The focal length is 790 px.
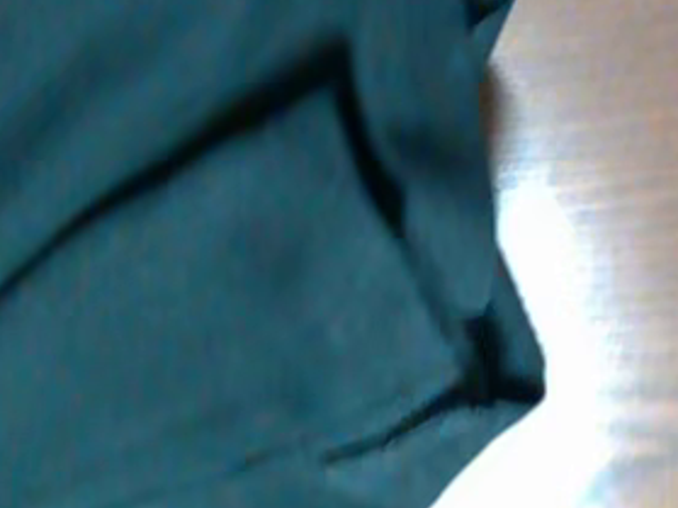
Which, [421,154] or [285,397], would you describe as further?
[285,397]

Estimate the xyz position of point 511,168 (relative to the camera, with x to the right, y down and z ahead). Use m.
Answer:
(0.043, -0.021, 0.194)

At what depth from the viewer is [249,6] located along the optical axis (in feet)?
0.604

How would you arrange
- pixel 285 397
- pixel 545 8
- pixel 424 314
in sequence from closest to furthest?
pixel 545 8 → pixel 424 314 → pixel 285 397

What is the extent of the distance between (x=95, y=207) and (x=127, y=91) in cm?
3.4

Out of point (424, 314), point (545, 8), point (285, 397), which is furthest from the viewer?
point (285, 397)

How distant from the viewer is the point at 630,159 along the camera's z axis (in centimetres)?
18.9

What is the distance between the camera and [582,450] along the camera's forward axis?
22.7 cm

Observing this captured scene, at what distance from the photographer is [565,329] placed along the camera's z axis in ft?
0.692

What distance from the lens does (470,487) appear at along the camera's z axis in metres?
0.239

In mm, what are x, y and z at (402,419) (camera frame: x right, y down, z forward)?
(18, 45, 213)

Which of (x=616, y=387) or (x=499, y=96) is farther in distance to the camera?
(x=616, y=387)

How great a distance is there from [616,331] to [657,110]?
0.061 metres

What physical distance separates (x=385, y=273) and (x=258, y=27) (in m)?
0.065

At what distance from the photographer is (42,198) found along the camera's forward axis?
21.3 centimetres

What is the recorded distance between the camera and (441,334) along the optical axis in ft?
0.653

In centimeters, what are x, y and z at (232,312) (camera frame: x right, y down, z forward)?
(-2.9, 1.6, 21.8)

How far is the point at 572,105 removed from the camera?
185 millimetres

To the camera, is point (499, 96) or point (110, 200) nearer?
point (499, 96)

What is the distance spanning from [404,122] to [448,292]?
0.141ft

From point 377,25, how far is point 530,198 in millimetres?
58

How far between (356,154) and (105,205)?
2.73 inches

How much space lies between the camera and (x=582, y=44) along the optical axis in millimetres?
179
